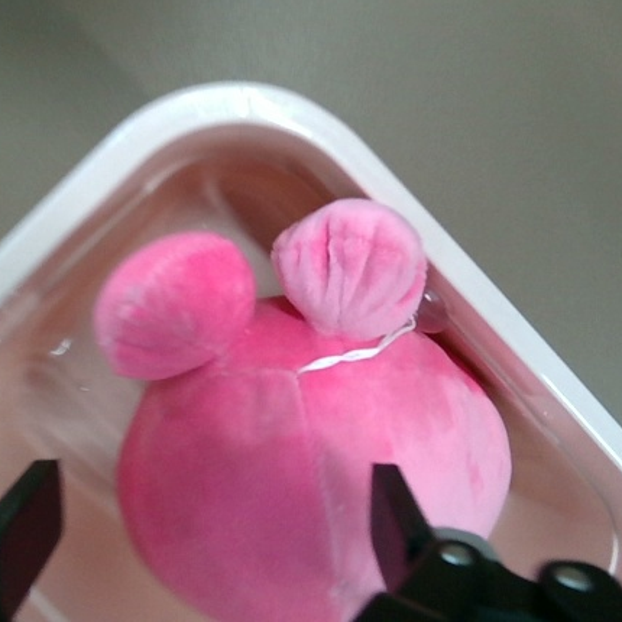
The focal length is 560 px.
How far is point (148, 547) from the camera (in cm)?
19.5
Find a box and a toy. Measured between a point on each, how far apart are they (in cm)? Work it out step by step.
Box: at (0, 384), depth ≈ 30.6 cm
Toy: at (274, 401), depth ≈ 19.5 cm
Gap in the image plane ≈ 14.8 cm
Depth gap = 30.6 - 19.5 = 11.1 cm
Straight-line distance = √(gap in the image plane² + depth gap²) = √(14.8² + 11.1²) = 18.5 cm
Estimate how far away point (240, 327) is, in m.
0.204
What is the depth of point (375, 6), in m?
0.326
